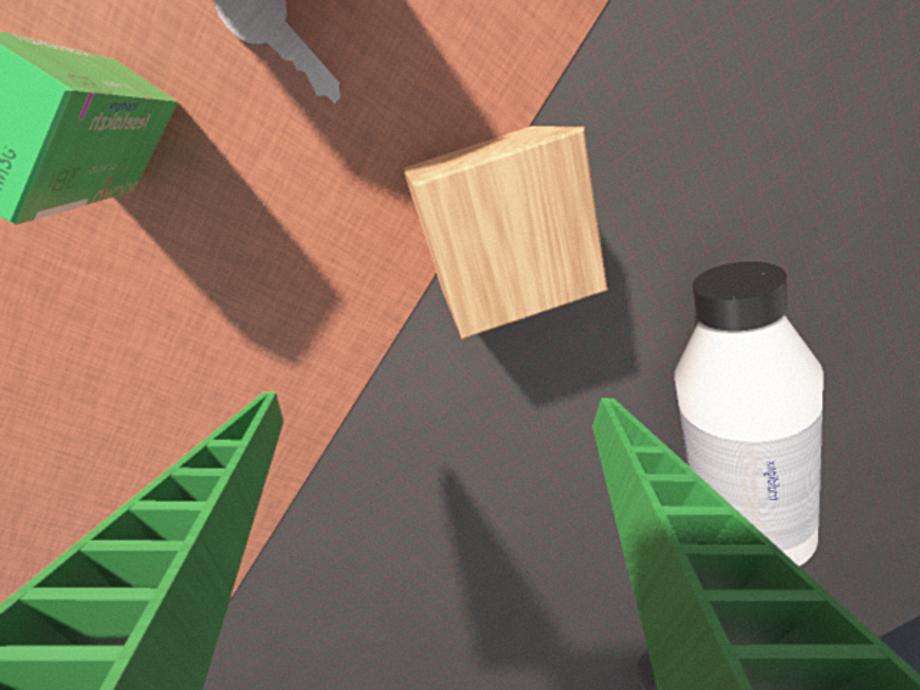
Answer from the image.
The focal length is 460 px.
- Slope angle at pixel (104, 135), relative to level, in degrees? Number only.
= 90
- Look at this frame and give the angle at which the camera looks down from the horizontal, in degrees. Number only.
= 63
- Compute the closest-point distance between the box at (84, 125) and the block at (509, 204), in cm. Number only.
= 7.0
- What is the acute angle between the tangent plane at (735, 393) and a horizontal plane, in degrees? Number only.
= 49
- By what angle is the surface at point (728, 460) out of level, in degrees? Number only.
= 52
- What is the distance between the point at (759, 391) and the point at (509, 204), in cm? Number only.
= 12.0
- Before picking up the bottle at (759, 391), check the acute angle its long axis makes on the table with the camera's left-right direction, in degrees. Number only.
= 70
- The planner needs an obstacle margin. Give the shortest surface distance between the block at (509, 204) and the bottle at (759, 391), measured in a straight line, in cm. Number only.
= 4.9
